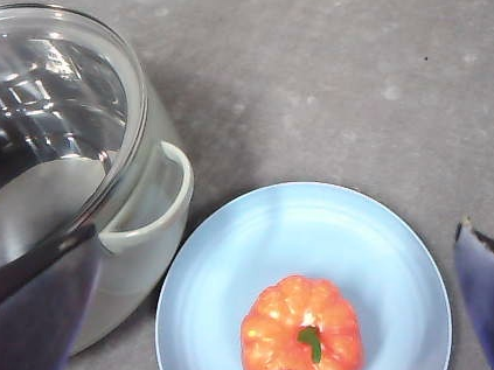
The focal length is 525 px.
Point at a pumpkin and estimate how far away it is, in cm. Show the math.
Position in the image: (303, 330)
Edge pixels: (243, 321), (362, 345)
Size in pixels = √((362 - 243)² + (345 - 321)²) = 121 px
Real size ≈ 7.4 cm
Distance from the camera = focal length × real size / size in pixels = 525 × 7.4 / 121 = 32.1 cm
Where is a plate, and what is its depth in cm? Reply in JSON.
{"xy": [247, 256], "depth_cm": 41.0}
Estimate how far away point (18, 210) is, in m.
0.435
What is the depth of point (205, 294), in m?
0.393
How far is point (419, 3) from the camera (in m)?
0.562
